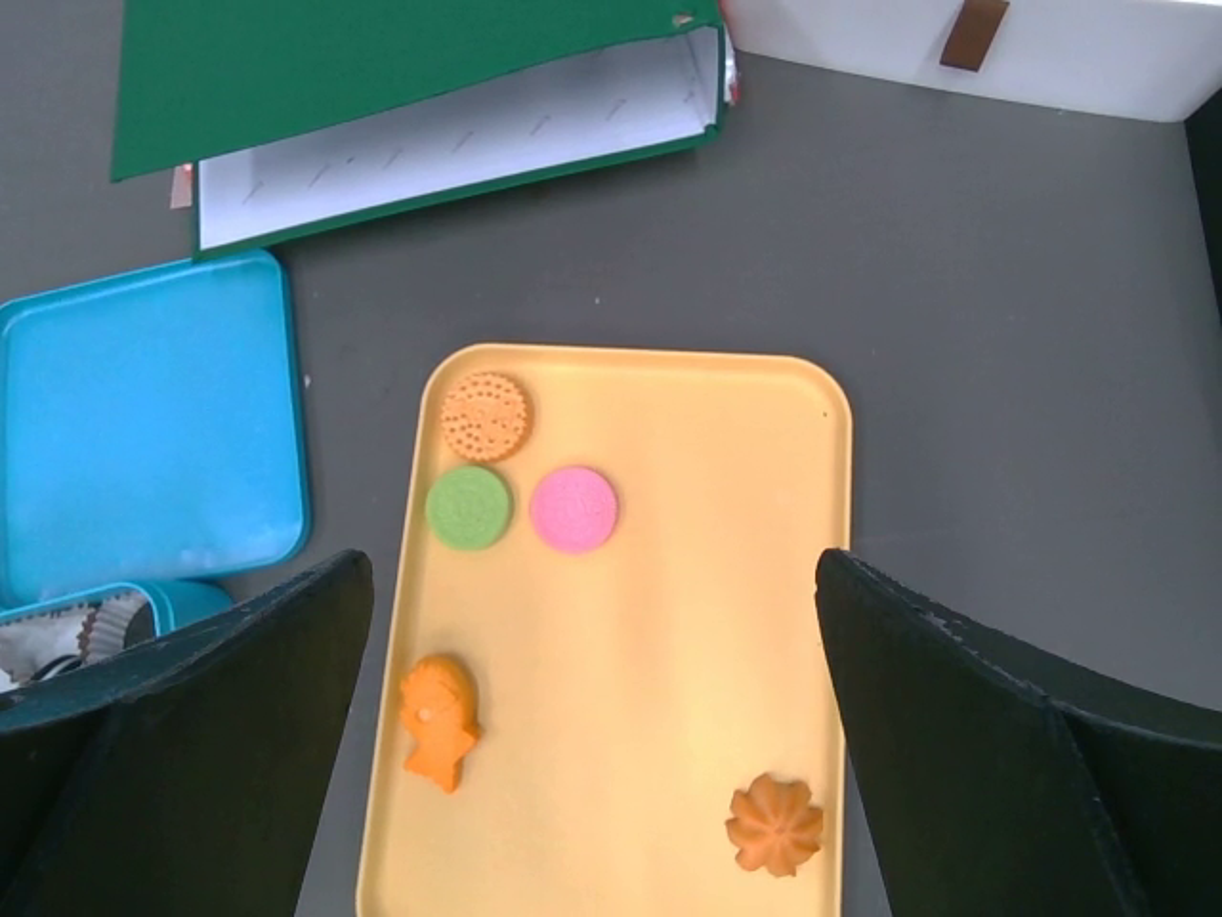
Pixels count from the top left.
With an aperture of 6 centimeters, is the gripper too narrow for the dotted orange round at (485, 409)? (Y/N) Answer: N
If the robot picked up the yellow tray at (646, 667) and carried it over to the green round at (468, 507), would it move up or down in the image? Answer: Up
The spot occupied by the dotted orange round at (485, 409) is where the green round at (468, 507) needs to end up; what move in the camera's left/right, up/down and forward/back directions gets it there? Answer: Right 0.8 centimeters, up 5.1 centimeters, forward 0.7 centimeters
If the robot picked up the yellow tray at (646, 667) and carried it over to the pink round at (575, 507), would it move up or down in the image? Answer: Up
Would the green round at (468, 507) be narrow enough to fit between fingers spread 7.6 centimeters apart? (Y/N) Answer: Y
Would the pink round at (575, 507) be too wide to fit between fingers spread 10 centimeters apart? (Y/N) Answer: N
